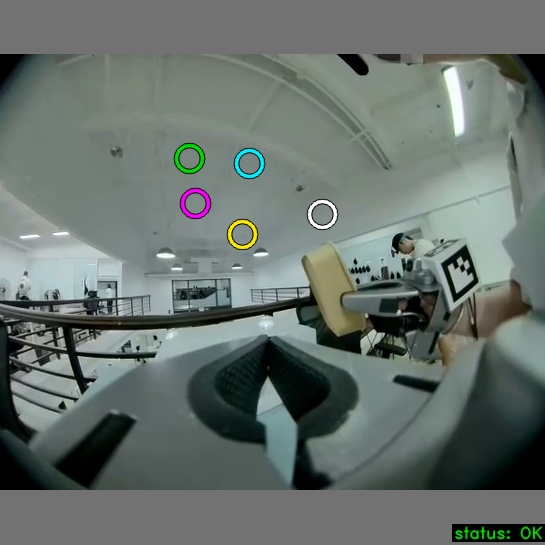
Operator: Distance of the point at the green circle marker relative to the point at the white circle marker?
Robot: 3.67 meters
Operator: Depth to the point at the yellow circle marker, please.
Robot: 5.47 meters
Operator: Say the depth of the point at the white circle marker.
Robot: 3.94 meters
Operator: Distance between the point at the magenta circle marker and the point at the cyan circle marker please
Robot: 1.92 meters
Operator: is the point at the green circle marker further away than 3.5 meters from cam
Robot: no
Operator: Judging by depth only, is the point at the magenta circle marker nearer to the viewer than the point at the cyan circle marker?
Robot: no
